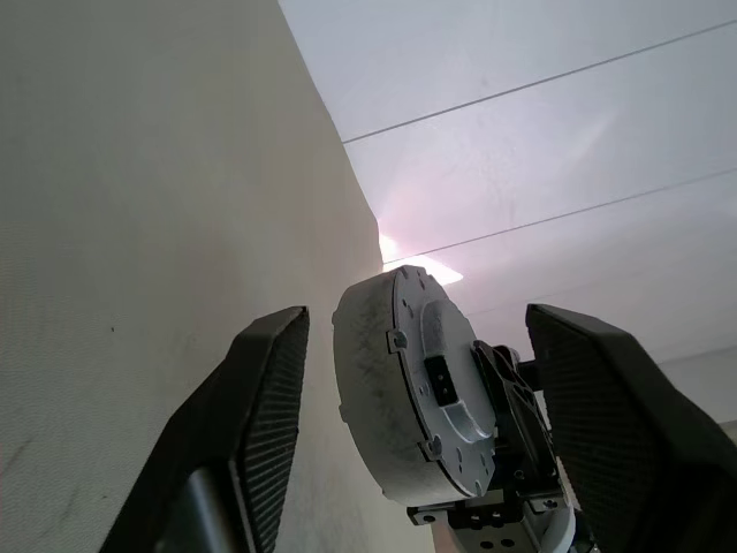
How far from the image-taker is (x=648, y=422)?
0.06m

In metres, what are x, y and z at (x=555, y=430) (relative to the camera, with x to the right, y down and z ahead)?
(0.038, 0.031, 0.095)

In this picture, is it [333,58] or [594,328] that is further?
[333,58]

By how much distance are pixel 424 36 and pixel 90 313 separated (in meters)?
0.54

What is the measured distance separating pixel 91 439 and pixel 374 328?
94 millimetres

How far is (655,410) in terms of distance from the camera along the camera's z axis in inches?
2.48

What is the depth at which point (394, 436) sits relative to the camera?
129 millimetres

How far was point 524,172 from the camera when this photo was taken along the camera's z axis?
0.75 m

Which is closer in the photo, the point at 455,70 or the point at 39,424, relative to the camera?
the point at 39,424

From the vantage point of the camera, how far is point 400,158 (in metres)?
0.71

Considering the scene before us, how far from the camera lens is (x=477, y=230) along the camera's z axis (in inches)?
33.20

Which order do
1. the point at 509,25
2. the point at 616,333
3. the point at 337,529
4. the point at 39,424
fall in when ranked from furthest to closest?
the point at 509,25 > the point at 337,529 > the point at 39,424 > the point at 616,333

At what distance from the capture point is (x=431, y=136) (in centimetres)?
68.5

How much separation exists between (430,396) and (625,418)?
0.249ft

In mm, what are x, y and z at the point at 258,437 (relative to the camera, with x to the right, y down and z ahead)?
(-16, 22, 66)

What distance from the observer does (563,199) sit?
803mm

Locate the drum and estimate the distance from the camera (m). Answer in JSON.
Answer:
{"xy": [403, 393], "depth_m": 0.128}

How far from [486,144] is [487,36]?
169mm
